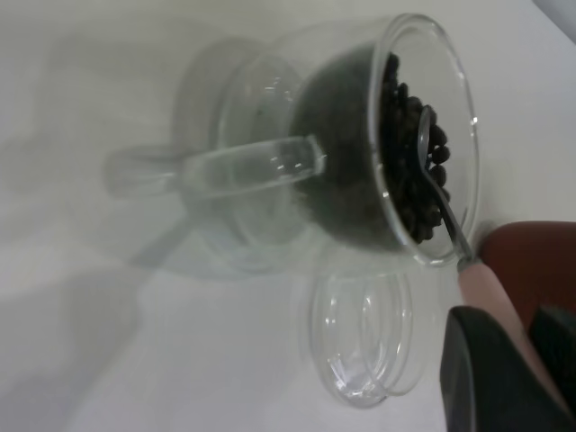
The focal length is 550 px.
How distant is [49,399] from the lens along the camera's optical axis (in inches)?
6.62

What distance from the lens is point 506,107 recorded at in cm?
51.5

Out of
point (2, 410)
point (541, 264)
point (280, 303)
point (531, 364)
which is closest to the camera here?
point (531, 364)

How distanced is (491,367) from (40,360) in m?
0.131

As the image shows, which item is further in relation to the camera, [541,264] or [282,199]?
[541,264]

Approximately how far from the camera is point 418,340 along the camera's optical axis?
351mm

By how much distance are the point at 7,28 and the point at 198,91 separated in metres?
0.074

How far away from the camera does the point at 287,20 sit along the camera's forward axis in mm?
271

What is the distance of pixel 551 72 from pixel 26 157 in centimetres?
63.5

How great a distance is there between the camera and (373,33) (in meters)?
0.338

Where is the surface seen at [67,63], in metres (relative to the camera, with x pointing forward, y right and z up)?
(0.179, -0.073, 0.051)

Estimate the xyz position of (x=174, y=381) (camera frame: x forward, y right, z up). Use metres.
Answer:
(0.204, -0.044, -0.059)

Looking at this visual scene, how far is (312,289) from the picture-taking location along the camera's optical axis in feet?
0.885

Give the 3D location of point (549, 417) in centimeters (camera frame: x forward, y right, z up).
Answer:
(8.3, 3.8, -2.9)

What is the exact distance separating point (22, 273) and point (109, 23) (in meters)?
0.090

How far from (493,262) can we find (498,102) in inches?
6.43

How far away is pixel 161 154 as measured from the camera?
0.674 feet

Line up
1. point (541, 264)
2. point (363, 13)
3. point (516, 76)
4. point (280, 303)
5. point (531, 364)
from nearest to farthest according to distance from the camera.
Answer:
point (531, 364) → point (280, 303) → point (363, 13) → point (541, 264) → point (516, 76)

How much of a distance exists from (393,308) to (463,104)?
7.56 inches

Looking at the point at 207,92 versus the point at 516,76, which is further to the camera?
the point at 516,76

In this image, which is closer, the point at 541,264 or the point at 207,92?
the point at 207,92

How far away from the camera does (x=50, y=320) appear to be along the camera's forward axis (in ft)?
0.556

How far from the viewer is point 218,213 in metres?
0.225
